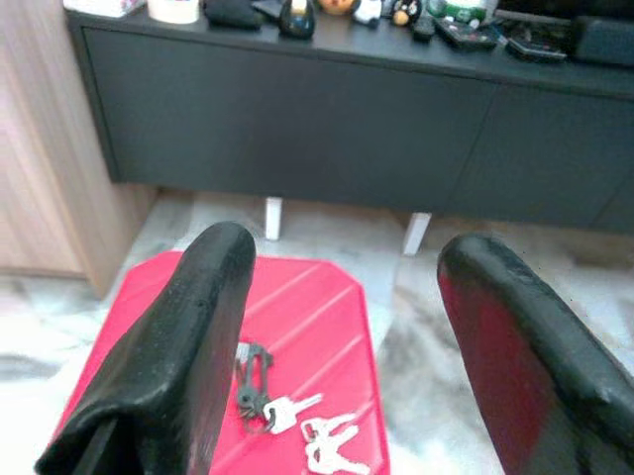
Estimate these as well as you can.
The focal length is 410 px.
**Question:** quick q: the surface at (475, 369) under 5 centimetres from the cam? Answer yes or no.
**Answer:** No.

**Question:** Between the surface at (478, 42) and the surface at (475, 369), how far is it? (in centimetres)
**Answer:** Approximately 92.8 centimetres.

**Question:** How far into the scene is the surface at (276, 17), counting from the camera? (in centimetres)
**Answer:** Somewhere near 80.3 centimetres.

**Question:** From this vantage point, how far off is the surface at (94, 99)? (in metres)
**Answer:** Roughly 0.772 metres from the viewpoint.

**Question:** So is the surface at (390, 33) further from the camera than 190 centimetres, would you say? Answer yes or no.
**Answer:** No.

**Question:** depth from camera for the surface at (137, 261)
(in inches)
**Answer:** It's roughly 40.3 inches from the lens.

